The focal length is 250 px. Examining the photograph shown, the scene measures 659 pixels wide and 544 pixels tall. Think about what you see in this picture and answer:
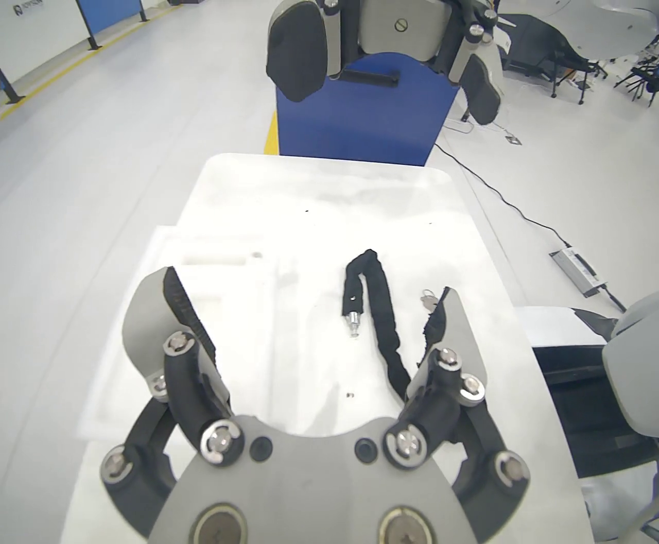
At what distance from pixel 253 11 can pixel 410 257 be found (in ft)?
18.619

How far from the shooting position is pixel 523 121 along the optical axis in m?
2.271

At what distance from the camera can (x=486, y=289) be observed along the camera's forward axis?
16.50 inches

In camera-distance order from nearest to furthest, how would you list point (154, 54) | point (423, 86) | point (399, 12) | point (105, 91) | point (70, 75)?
point (399, 12) < point (423, 86) < point (105, 91) < point (70, 75) < point (154, 54)

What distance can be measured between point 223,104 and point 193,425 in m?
2.506

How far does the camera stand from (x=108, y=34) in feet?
9.833

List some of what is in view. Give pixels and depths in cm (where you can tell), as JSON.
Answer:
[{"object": "chain", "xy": [382, 315]}, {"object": "pin", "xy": [352, 325], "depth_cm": 36.0}, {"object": "keys", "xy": [427, 301], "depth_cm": 39.9}, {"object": "blue cabinet", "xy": [360, 124], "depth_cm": 58.7}]

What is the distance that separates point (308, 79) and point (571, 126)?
3788 millimetres

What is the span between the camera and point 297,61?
0.152 meters

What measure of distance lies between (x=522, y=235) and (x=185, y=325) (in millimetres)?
1818

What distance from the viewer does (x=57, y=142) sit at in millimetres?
1595

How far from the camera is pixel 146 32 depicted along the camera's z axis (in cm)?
308.2

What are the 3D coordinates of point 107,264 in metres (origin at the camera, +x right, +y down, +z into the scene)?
(-0.958, -0.056, 1.097)

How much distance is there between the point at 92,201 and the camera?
1.305 meters

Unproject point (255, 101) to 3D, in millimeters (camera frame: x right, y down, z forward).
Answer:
(-510, -1483, 2030)

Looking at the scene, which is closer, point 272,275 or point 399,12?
point 399,12

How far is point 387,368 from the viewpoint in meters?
0.323

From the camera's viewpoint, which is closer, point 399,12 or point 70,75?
point 399,12
